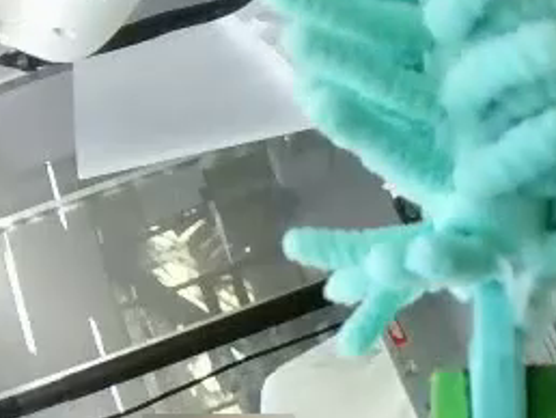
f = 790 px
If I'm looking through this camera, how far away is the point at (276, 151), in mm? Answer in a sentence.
Measured from the camera, the point at (276, 151) is 2765 mm away.
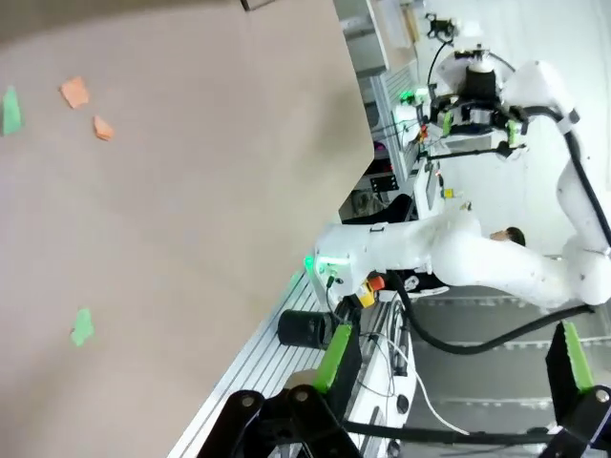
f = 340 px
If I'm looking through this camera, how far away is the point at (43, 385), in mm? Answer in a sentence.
Measured from the camera, the point at (43, 385) is 209 mm away.
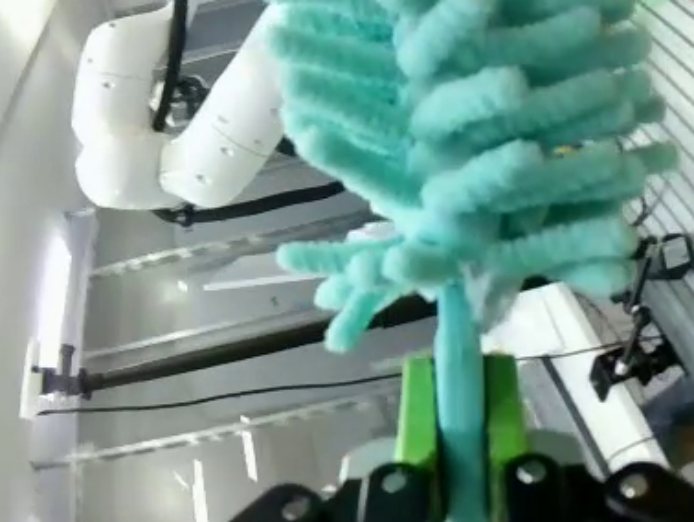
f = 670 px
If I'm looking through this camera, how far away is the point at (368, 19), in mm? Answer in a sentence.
Measured from the camera, the point at (368, 19) is 116 mm away.
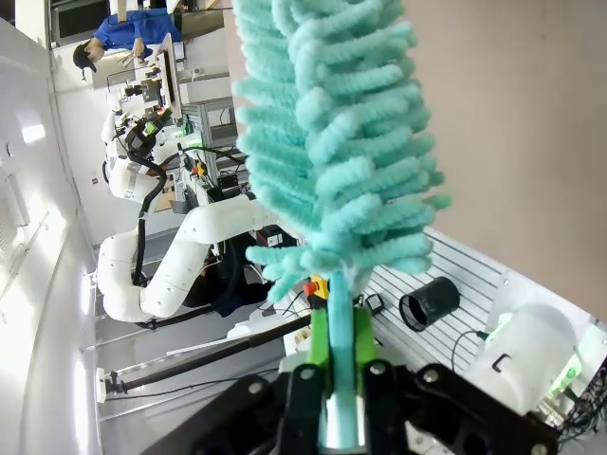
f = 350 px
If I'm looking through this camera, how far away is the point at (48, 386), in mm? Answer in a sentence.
Measured from the camera, the point at (48, 386) is 2094 mm away.
